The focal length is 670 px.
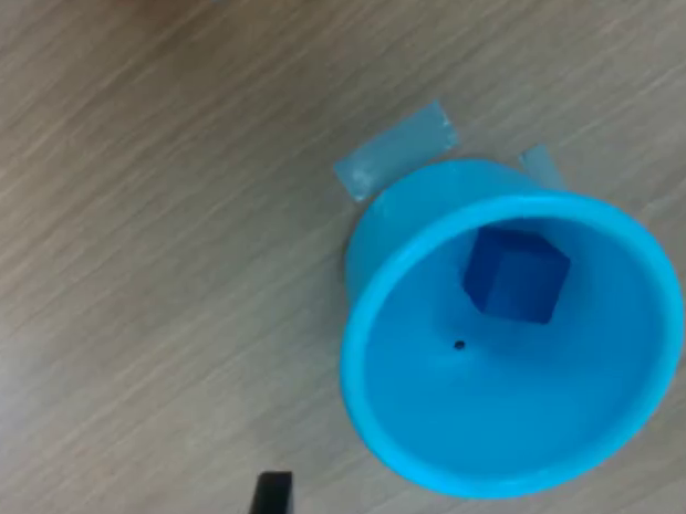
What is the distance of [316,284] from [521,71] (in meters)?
0.107

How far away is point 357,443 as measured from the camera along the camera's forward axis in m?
0.292

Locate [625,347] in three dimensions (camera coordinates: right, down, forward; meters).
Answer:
(0.089, 0.029, 0.215)

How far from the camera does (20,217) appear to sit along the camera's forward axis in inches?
9.44

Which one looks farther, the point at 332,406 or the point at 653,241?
the point at 332,406

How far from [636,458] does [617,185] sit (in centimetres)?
13.4

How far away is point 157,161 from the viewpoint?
0.778ft

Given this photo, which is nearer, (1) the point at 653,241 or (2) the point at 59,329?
(1) the point at 653,241

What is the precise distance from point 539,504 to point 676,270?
0.125m

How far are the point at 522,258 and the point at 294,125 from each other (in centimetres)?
9.1

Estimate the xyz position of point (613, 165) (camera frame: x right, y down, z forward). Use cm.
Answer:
(10.1, -3.4, 25.4)

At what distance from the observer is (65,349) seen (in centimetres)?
26.1

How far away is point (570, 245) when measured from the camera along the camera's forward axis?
0.237m

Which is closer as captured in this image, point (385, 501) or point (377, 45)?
point (377, 45)

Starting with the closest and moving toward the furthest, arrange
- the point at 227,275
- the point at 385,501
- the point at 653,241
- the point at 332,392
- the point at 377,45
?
the point at 653,241 < the point at 377,45 < the point at 227,275 < the point at 332,392 < the point at 385,501

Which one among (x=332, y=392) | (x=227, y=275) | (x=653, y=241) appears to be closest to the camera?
(x=653, y=241)

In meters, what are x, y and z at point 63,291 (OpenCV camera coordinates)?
(-0.103, 0.013, 0.252)

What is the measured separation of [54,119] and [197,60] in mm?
52

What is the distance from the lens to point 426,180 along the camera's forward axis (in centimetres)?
22.8

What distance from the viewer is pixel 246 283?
0.846 feet

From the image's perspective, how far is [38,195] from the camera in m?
0.238

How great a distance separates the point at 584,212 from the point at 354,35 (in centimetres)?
9.9

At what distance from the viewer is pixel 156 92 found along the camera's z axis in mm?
228
